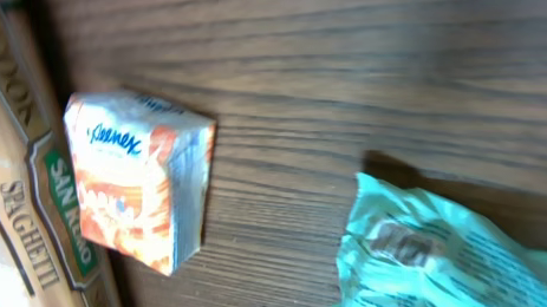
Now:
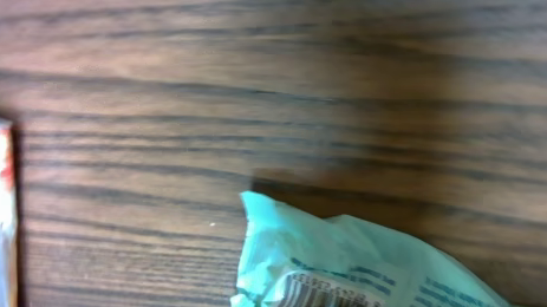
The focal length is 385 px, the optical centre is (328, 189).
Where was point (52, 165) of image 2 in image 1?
[234, 146]
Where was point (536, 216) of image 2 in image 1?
[545, 191]
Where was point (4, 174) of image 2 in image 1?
[207, 151]
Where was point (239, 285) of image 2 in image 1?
[348, 228]
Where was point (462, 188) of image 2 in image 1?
[496, 171]
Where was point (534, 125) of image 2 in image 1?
[545, 133]
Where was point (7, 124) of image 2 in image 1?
[213, 121]
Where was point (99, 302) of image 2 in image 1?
[252, 234]
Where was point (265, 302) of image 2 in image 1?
[365, 240]
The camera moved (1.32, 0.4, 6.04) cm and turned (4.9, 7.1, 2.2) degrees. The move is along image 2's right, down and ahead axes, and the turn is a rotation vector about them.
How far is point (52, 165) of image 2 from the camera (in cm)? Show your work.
In image 1: (234, 146)
Lens distortion: small
Without the rotation = (234, 146) rotated by (-4.9, -7.1, -2.2) degrees = (181, 183)
Shift in x = 181 - 52 = 129 px
Pixels from centre = 181 - 328 = -147 px
Depth = (focal length × move right - pixels from centre × move ahead) / shift = (385 × 1.32 - (-147) × 6.04) / 129 = (508.2 - (-887.88)) / 129 = 1396.08 / 129 = 10.8 cm
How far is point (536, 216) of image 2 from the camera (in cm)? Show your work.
In image 1: (545, 191)
Lens distortion: small
Without the rotation = (545, 191) rotated by (-4.9, -7.1, -2.2) degrees = (487, 216)
Shift in x = 487 - 536 = -49 px
Pixels from centre = 487 - 328 = 159 px
Depth = (focal length × move right - pixels from centre × move ahead) / shift = (385 × 1.32 - 159 × 6.04) / (-49) = (508.2 - 960.36) / (-49) = -452.16 / (-49) = 9.2 cm
